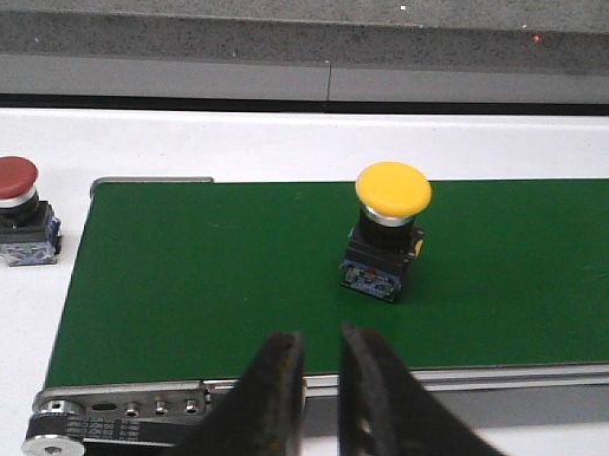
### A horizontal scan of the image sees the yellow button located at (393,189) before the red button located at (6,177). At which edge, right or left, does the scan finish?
Left.

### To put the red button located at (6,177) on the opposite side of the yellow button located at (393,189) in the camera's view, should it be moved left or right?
Right.

